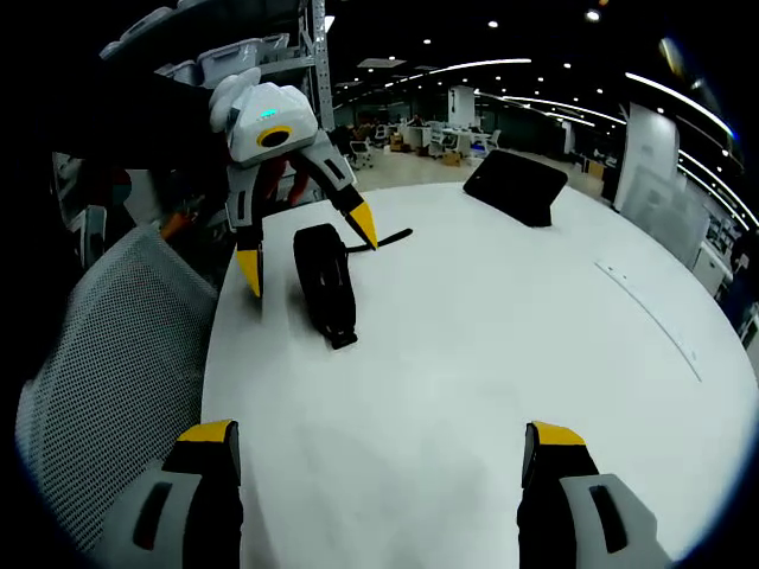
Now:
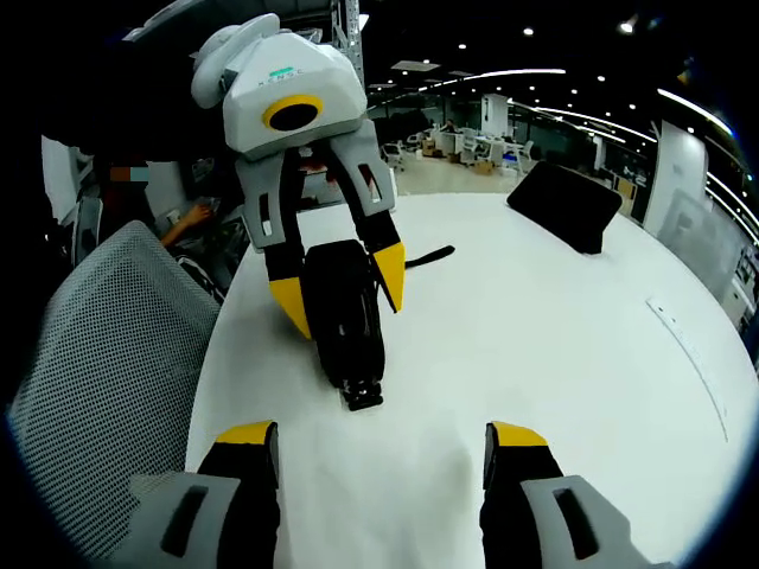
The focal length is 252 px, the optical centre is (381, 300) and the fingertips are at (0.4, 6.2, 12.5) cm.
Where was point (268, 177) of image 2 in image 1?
[247, 178]
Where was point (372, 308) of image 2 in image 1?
[344, 271]
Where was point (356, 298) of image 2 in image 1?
[332, 262]
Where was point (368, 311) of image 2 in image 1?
[341, 272]
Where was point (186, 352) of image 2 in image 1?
[192, 338]
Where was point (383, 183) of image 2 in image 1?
[344, 169]
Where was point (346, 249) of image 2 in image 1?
[322, 229]
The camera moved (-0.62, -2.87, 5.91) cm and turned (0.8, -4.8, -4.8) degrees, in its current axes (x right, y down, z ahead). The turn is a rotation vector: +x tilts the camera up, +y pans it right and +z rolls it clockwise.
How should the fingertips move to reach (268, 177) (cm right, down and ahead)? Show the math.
Same point in image 1: (247, 178)
Lens distortion: too large to triangulate
Depth ≈ 13.5 cm
Right of the camera ≈ -7.2 cm
Down from the camera ≈ -7.9 cm
From the fingertips = (right, down, depth) - fingertips = (-7.2, -7.9, 13.5) - (0.4, 6.2, 12.5) = (-7.6, -14.1, 1.0) cm
Between the fingers? no
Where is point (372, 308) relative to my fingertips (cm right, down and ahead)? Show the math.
Same point in image 1: (344, 271)
Lens distortion: small
With the camera's turn undone = (344, 271) rotated by (-0.8, 4.8, 4.8) degrees = (368, 273)
Disparity in y = 273 - 308 = -35 px
Pixels from centre = 273 - 300 = -27 px
Depth = (focal length · move down - pixels from centre · move ahead) / disparity = (252 · (-2.87) - (-27) · 5.91) / (-35) = (-723.24 - (-159.57)) / (-35) = -563.67 / (-35) = 16.1 cm
Right of the camera = (x - centre x) · depth / focal length = (372 - 381) · 16.1 / 252 = -0.6 cm
Down from the camera = (y - centre y) · depth / focal length = (308 - 300) · 16.1 / 252 = 0.5 cm
From the fingertips = (right, down, depth) - fingertips = (-0.6, 0.5, 16.1) - (0.4, 6.2, 12.5) = (-1.0, -5.7, 3.6) cm
Between the fingers? no
